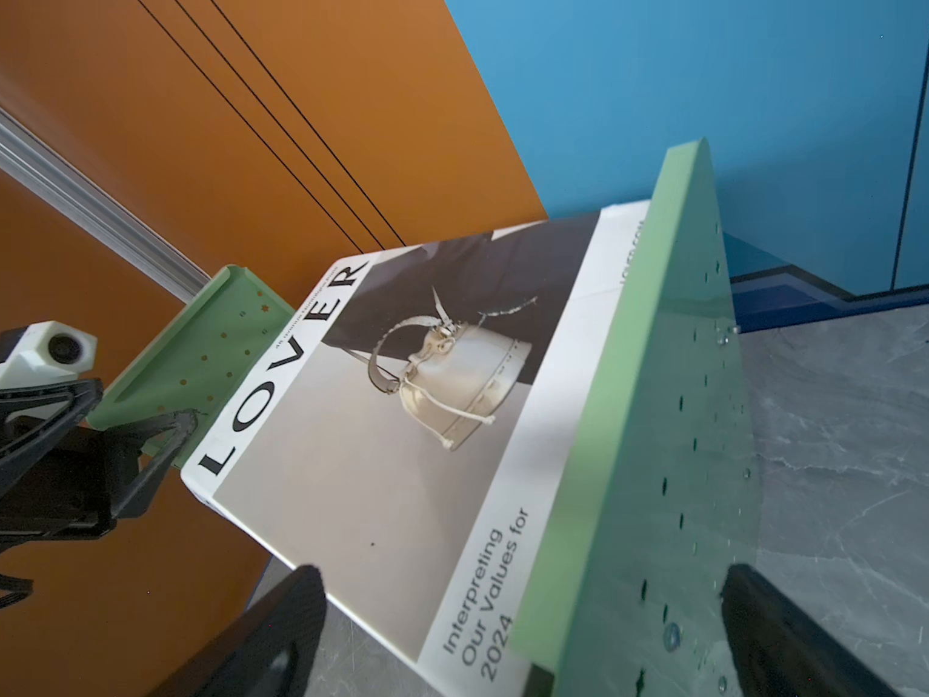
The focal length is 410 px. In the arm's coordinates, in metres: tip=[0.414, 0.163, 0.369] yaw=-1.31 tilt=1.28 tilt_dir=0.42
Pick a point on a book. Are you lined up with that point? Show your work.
Book: at (383, 450)
Going straight down, the gripper lands at: (516, 585)
Gap right in the image: about -0.067 m
Gap up in the image: about 0.060 m
Image right, in the arm's axes = (cos(yaw), sin(yaw)) = (cos(-1.31), sin(-1.31)) = (0.258, -0.966)
Image up, in the arm's axes = (-sin(yaw), cos(yaw)) = (0.966, 0.258)
Move = gap right * image right + gap up * image up = -0.067 * (0.258, -0.966) + 0.060 * (0.966, 0.258) = (0.041, 0.080) m
Goal = tip + move = (0.414, 0.163) + (0.041, 0.080) = (0.455, 0.243) m
Distance to move = sqrt(0.041^2 + 0.080^2) = 0.090 m
Lined up (within 0.02 m)? 0.090 >= 0.02, so no
